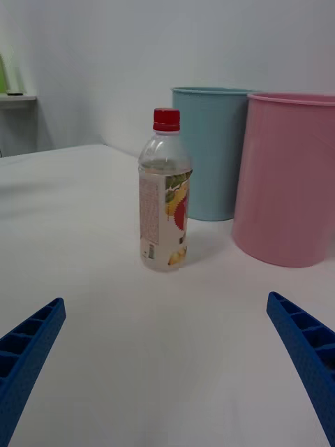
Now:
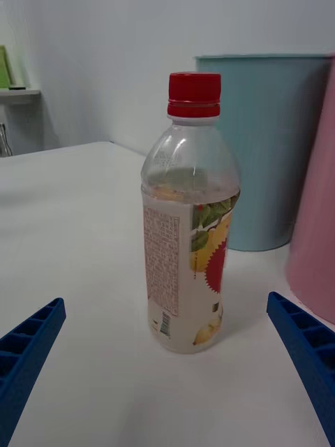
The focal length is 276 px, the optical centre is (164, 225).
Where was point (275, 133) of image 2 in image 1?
[221, 140]
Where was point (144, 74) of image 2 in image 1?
[134, 90]
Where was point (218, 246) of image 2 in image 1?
[180, 200]
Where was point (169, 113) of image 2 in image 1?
[154, 129]
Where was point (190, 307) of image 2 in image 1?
[166, 238]
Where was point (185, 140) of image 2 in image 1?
[162, 142]
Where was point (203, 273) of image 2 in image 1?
[172, 216]
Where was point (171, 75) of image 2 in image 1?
[155, 109]
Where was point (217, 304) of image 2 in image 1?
[182, 238]
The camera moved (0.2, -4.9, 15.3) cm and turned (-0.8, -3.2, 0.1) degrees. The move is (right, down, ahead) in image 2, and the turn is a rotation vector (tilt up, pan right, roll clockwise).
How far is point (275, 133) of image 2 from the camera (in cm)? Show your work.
Match in image 1: (221, 140)
Lens distortion: small
Without the rotation = (221, 140) rotated by (0.8, 3.2, -0.1) degrees = (237, 134)
Parallax in x = 237 - 275 = -38 px
Pixels from centre = 237 - 164 = 73 px
Depth = (focal length * move right - pixels from centre * move ahead) / parallax = (276 * 0.2 - 73 * 15.3) / (-38) = (55.2 - 1116.9) / (-38) = -1061.7 / (-38) = 27.9 cm
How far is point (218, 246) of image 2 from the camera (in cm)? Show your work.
Match in image 1: (180, 200)
Lens distortion: small
Without the rotation = (180, 200) rotated by (0.8, 3.2, -0.1) degrees = (196, 196)
Parallax in y = 196 - 246 = -50 px
Pixels from centre = 196 - 225 = -29 px
Depth = (focal length * move down - pixels from centre * move ahead) / parallax = (276 * (-4.9) - (-29) * 15.3) / (-50) = (-1352.4 - (-443.7)) / (-50) = -908.7 / (-50) = 18.2 cm
